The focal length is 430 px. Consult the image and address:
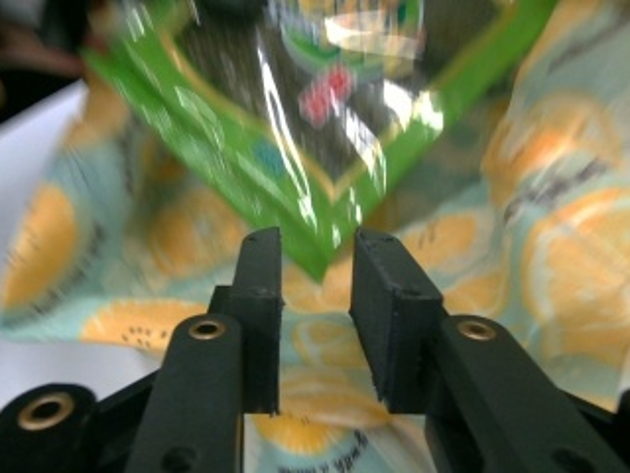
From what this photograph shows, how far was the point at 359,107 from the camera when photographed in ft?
0.525

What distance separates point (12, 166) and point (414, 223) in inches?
10.37

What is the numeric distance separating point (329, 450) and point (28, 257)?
0.396 feet

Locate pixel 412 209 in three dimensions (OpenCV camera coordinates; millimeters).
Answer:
(42, -12, 192)

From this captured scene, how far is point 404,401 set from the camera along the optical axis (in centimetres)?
7.9

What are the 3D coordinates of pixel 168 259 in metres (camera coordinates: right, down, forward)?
(-0.069, 0.011, 0.196)

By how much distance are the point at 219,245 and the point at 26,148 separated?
0.621 ft

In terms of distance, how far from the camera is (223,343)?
0.213ft

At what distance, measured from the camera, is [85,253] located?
0.518 ft

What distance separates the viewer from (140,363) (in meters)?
0.175

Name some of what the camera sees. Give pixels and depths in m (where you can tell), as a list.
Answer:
- blurred packet (288, 109): 0.158 m
- cloth (593, 247)

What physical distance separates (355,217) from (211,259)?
0.072 m

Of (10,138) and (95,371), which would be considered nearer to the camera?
(95,371)

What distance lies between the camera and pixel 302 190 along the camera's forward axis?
0.517 feet

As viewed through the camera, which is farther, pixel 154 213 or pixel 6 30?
pixel 154 213

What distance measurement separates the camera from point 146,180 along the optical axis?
20.3cm

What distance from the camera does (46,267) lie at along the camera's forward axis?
142mm

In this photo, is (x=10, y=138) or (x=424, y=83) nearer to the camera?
(x=424, y=83)
